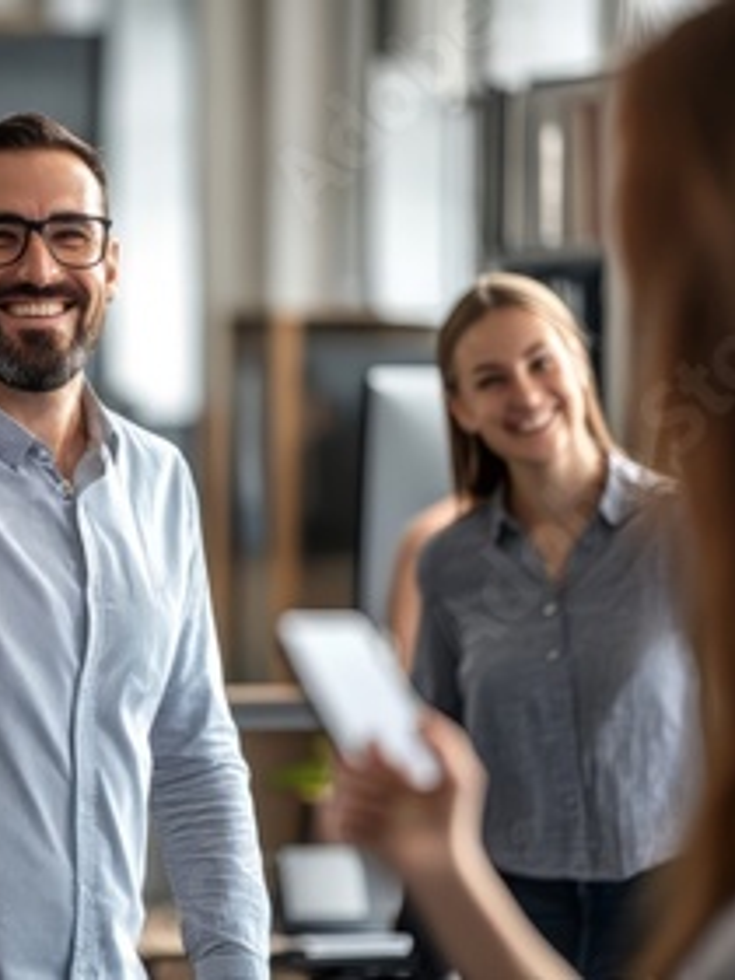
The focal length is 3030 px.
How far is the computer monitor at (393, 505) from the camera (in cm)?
402.3
